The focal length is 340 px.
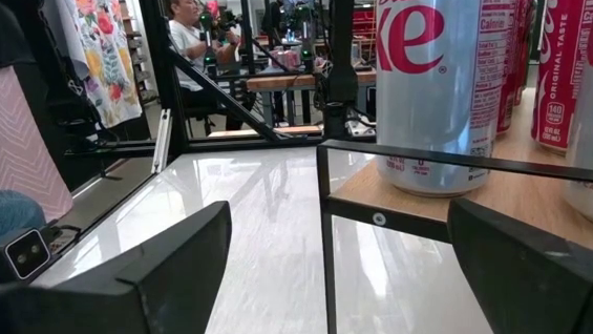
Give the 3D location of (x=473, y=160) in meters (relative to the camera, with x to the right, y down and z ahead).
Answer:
(0.080, -0.003, 0.149)

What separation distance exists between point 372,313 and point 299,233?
166 mm

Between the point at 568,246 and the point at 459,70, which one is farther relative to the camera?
the point at 459,70

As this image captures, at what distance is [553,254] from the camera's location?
0.215ft

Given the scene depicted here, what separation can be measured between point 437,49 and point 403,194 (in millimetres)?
81

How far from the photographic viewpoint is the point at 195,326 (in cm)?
8.3

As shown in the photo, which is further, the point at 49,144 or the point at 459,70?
the point at 49,144

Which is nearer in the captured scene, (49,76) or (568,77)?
(568,77)

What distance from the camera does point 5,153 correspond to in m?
2.574

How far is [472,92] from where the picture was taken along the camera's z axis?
156mm

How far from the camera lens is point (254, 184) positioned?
630mm

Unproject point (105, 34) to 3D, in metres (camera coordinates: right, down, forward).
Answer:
(-2.072, -1.443, 3.738)

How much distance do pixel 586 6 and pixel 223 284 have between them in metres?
0.387

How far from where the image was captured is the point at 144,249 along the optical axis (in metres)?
0.074

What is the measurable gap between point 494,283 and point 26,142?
3.479 meters

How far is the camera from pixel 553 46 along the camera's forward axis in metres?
0.213

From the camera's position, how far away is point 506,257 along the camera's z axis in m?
0.077

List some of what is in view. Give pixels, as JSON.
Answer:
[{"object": "shelf", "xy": [478, 193]}, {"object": "person", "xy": [189, 26]}]
